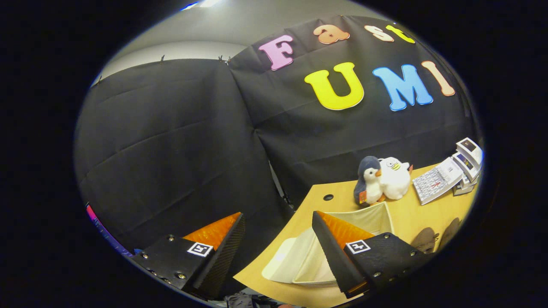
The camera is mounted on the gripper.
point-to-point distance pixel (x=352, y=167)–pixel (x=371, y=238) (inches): 32
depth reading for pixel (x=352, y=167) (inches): 31
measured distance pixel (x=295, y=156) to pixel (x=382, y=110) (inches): 26
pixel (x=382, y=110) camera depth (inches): 23
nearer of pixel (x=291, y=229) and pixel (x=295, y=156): pixel (x=291, y=229)
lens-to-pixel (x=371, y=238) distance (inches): 3
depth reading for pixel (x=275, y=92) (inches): 34
